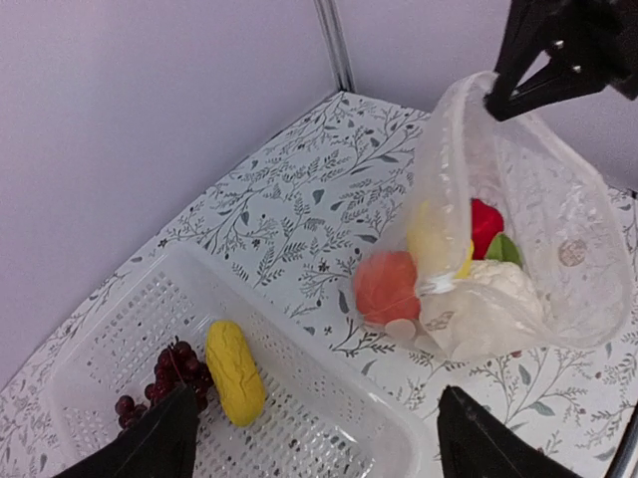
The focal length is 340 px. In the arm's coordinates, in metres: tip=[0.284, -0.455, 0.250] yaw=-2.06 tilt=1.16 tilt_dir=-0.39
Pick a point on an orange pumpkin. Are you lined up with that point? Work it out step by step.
Orange pumpkin: at (387, 287)
Going straight down, the gripper lands at: (372, 453)
Gap right in the picture ≈ 0.028 m
Gap up in the picture ≈ 0.137 m
Picture right, in the arm's axes = (cos(yaw), sin(yaw)) = (cos(-2.06), sin(-2.06)) = (-0.470, -0.883)
Picture up, in the arm's axes = (-sin(yaw), cos(yaw)) = (0.883, -0.470)
Move = gap right × picture right + gap up × picture up = 0.028 × (-0.470, -0.883) + 0.137 × (0.883, -0.470) = (0.108, -0.089) m
Goal = tip + move = (0.284, -0.455) + (0.108, -0.089) = (0.392, -0.544) m
Distance to move = √(0.108² + (-0.089)²) = 0.140 m
Lined up (within 0.02 m)? 0.140 ≥ 0.02, so no
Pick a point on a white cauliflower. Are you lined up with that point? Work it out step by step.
White cauliflower: at (478, 309)
Going straight down, the gripper lands at: (372, 453)
Gap right in the picture ≈ 0.094 m
Gap up in the picture ≈ 0.087 m
Picture right, in the arm's axes = (cos(yaw), sin(yaw)) = (cos(-2.06), sin(-2.06)) = (-0.470, -0.883)
Picture up, in the arm's axes = (-sin(yaw), cos(yaw)) = (0.883, -0.470)
Move = gap right × picture right + gap up × picture up = 0.094 × (-0.470, -0.883) + 0.087 × (0.883, -0.470) = (0.033, -0.124) m
Goal = tip + move = (0.284, -0.455) + (0.033, -0.124) = (0.317, -0.579) m
Distance to move = √(0.033² + (-0.124)²) = 0.128 m
Lined up (within 0.02 m)? 0.128 ≥ 0.02, so no
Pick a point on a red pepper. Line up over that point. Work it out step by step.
Red pepper: at (485, 224)
Going straight down, the gripper lands at: (372, 453)
Gap right in the picture ≈ 0.127 m
Gap up in the picture ≈ 0.172 m
Picture right, in the arm's axes = (cos(yaw), sin(yaw)) = (cos(-2.06), sin(-2.06)) = (-0.470, -0.883)
Picture up, in the arm's axes = (-sin(yaw), cos(yaw)) = (0.883, -0.470)
Move = gap right × picture right + gap up × picture up = 0.127 × (-0.470, -0.883) + 0.172 × (0.883, -0.470) = (0.092, -0.193) m
Goal = tip + move = (0.284, -0.455) + (0.092, -0.193) = (0.376, -0.648) m
Distance to move = √(0.092² + (-0.193)²) = 0.214 m
Lined up to begin with (within 0.02 m)? 0.214 ≥ 0.02, so no
